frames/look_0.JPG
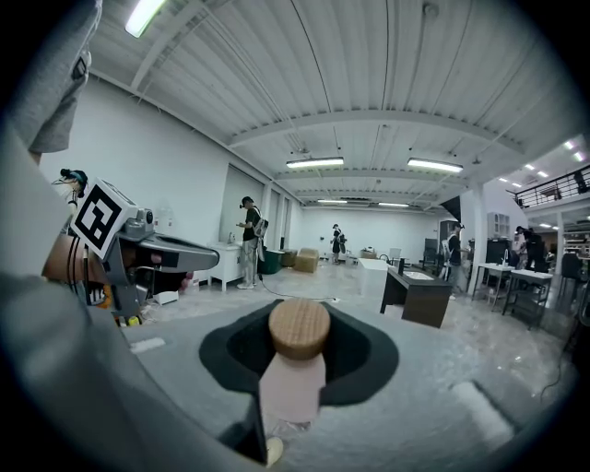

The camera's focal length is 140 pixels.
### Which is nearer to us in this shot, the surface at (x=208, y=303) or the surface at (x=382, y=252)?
surface at (x=208, y=303)

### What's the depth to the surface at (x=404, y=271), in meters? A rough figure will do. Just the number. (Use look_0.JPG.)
1.5

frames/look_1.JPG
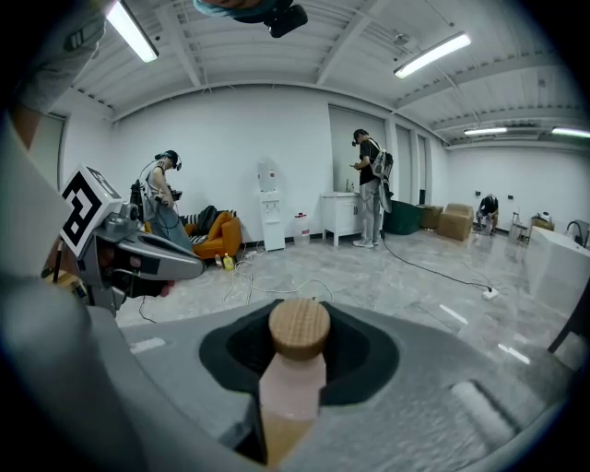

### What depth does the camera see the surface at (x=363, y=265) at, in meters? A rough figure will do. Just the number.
1.5

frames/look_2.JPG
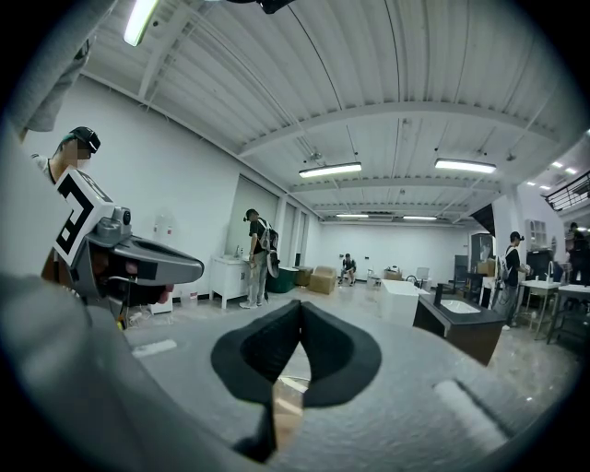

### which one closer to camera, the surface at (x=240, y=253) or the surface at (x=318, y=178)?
surface at (x=240, y=253)

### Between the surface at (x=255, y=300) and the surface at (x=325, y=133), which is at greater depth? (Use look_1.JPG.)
surface at (x=325, y=133)

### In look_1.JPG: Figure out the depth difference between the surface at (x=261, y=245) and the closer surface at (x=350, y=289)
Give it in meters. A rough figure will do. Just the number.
1.2

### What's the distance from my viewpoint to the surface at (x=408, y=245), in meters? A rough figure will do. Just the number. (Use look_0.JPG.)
4.9

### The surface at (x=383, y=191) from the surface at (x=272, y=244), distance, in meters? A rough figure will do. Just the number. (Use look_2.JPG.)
3.4

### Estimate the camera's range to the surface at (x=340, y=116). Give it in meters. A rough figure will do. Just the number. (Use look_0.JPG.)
1.7

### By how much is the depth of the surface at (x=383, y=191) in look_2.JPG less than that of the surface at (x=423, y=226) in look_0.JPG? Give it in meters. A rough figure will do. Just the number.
1.0

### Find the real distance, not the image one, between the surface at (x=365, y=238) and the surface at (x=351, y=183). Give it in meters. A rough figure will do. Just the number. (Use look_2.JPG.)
2.8

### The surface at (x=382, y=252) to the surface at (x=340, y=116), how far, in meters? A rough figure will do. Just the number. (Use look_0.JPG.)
5.3

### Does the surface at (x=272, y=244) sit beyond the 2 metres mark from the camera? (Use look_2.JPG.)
Yes.

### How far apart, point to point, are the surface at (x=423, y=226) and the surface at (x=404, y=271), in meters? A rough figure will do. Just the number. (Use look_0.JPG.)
5.0

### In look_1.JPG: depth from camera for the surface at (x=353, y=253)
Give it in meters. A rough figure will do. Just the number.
1.9

